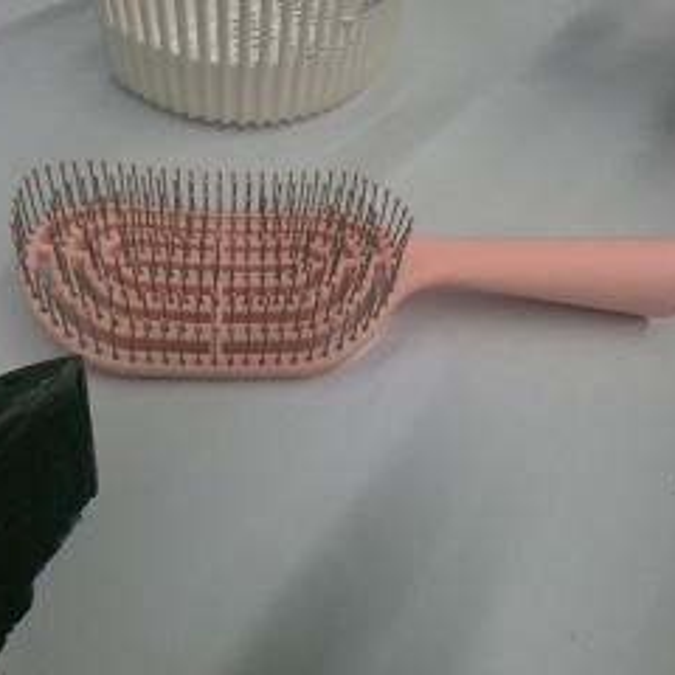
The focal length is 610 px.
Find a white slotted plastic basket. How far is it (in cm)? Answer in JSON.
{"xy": [237, 63], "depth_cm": 23.8}
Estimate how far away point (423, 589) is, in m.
0.159
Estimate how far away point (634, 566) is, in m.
0.170
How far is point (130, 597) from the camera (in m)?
0.150
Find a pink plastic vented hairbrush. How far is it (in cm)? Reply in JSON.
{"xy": [203, 274], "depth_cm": 19.8}
